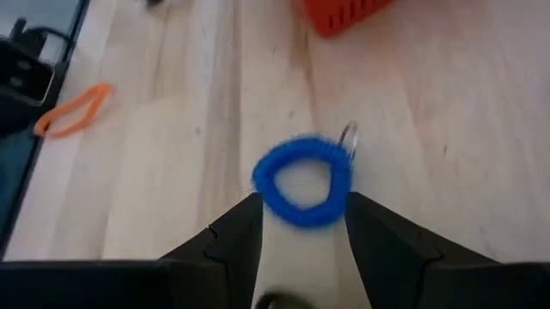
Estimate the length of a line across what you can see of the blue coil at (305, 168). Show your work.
Physical size ≈ 4.3 cm
Edge pixels: (289, 222), (315, 136)
Apparent size = √((315 - 289)² + (222 - 136)²) = 90 px
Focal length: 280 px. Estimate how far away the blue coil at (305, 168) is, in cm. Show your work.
Distance from the camera = focal length × physical size / apparent size = 280 × 4.3 / 90 = 13.4 cm
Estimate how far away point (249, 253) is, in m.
0.078
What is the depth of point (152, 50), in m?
0.231
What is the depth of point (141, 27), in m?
0.251
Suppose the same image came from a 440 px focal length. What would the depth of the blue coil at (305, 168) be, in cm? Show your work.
Distance from the camera = focal length × physical size / apparent size = 440 × 4.3 / 90 = 21.0 cm
